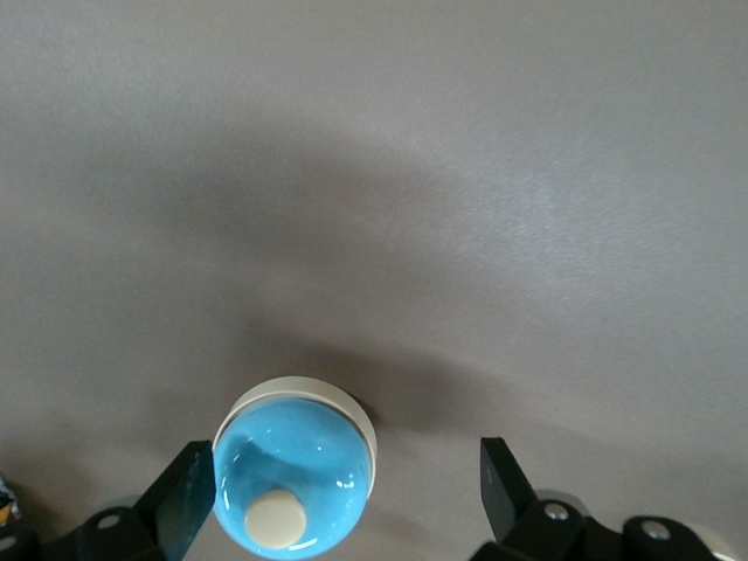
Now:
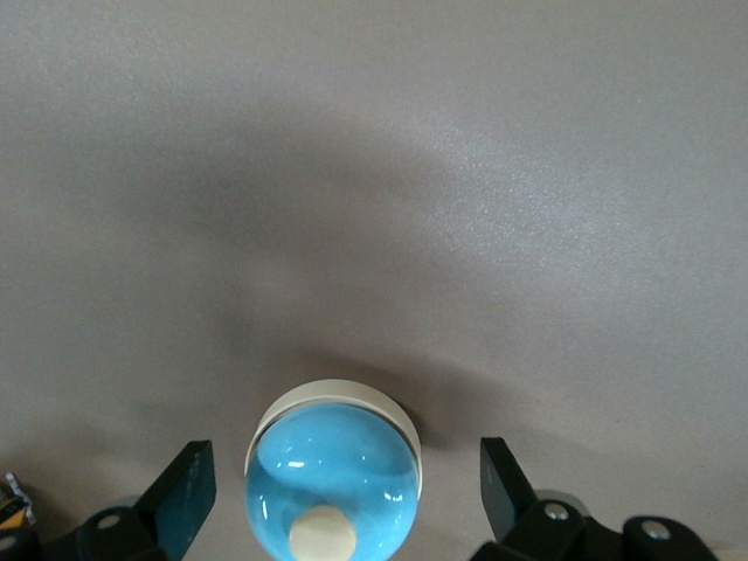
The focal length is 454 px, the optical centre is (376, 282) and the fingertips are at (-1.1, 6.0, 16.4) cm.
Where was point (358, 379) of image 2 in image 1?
[322, 374]
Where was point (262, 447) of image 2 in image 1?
[226, 437]
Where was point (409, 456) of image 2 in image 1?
[361, 446]
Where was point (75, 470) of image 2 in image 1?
[58, 467]
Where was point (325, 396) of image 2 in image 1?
[284, 392]
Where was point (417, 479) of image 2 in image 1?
[369, 467]
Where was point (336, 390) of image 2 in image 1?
[295, 386]
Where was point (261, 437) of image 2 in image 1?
[225, 429]
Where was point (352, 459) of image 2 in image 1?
[305, 449]
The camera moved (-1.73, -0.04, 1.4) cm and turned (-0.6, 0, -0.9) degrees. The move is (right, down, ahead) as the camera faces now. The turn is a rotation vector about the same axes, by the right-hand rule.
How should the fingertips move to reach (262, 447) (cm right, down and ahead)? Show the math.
In image 1: (226, 437)
Lens distortion: small
With the camera's turn undone = (226, 437) rotated by (0.6, 0, 0.9) degrees = (224, 429)
Shift in x = 224 - 262 = -38 px
Pixels from centre = 224 - 376 = -152 px
Depth = (focal length * move right - pixels from centre * move ahead) / shift = (454 * (-1.73) - (-152) * 1.4) / (-38) = (-785.42 - (-212.8)) / (-38) = -572.62 / (-38) = 15.1 cm
Right of the camera = (x - centre x) * depth / focal length = (262 - 376) * 15.1 / 454 = -3.8 cm
Down from the camera = (y - centre y) * depth / focal length = (447 - 282) * 15.1 / 454 = 5.5 cm
Offset = (right, down, depth) - fingertips = (-3.8, 5.5, 15.1) - (-1.1, 6.0, 16.4) = (-2.7, -0.5, -1.3) cm
Between the fingers? maybe
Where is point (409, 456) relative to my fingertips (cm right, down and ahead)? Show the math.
In image 1: (361, 446)
Lens distortion: small
With the camera's turn undone = (361, 446) rotated by (0.6, 0, 0.9) degrees = (359, 440)
Shift in x = 359 - 409 = -50 px
Pixels from centre = 359 - 376 = -17 px
Depth = (focal length * move right - pixels from centre * move ahead) / shift = (454 * (-1.73) - (-17) * 1.4) / (-50) = (-785.42 - (-23.8)) / (-50) = -761.62 / (-50) = 15.2 cm
Right of the camera = (x - centre x) * depth / focal length = (409 - 376) * 15.2 / 454 = 1.1 cm
Down from the camera = (y - centre y) * depth / focal length = (456 - 282) * 15.2 / 454 = 5.8 cm
Offset = (right, down, depth) - fingertips = (1.1, 5.8, 15.2) - (-1.1, 6.0, 16.4) = (2.2, -0.2, -1.2) cm
Between the fingers? maybe
